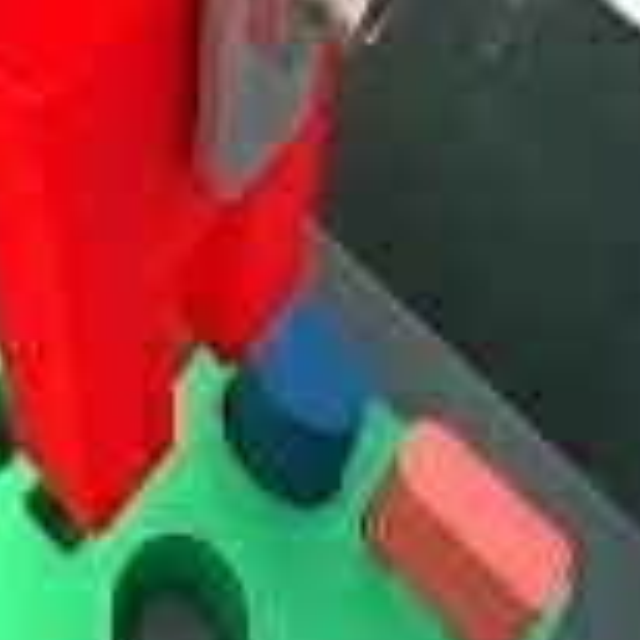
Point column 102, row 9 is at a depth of 119 mm.
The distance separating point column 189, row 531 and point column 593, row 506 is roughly 200 mm.
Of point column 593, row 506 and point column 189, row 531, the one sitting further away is point column 593, row 506.
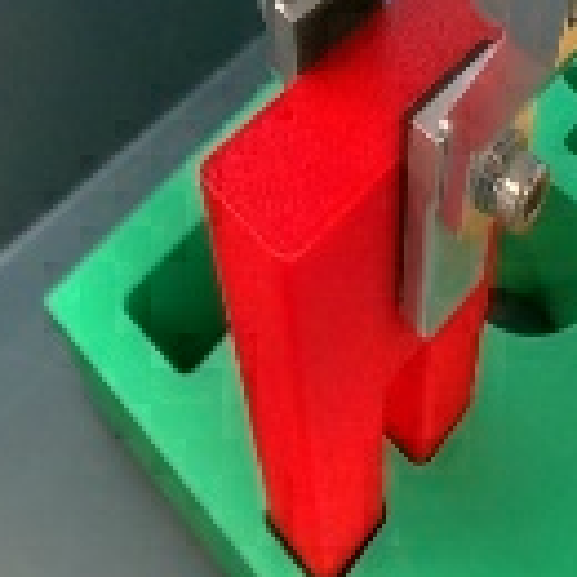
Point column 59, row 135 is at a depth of 318 mm.
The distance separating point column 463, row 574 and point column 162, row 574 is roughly 110 mm.
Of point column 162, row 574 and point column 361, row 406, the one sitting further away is point column 162, row 574.
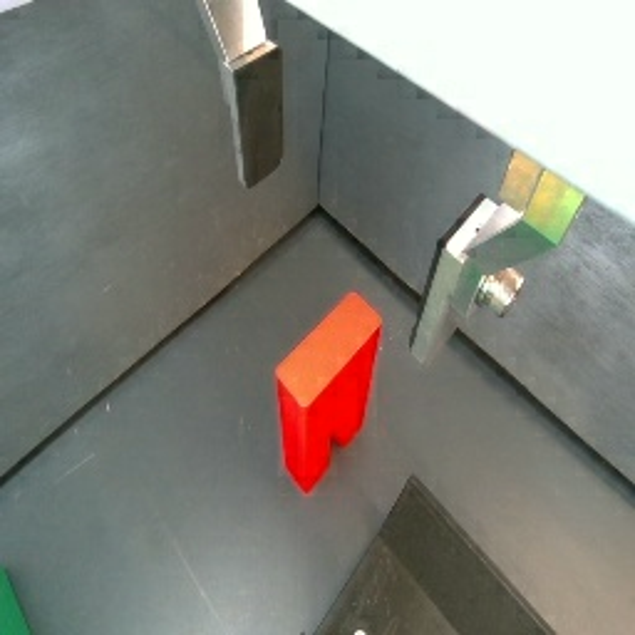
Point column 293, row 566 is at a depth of 257 mm.
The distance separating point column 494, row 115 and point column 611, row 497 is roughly 304 mm.
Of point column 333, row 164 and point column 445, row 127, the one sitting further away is point column 333, row 164.
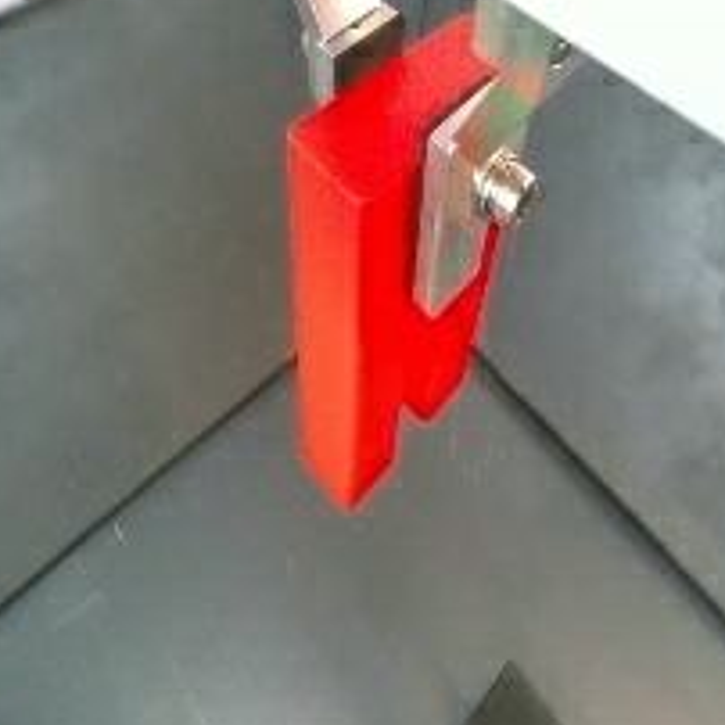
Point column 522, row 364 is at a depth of 391 mm.
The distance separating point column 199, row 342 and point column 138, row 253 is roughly 57 mm.
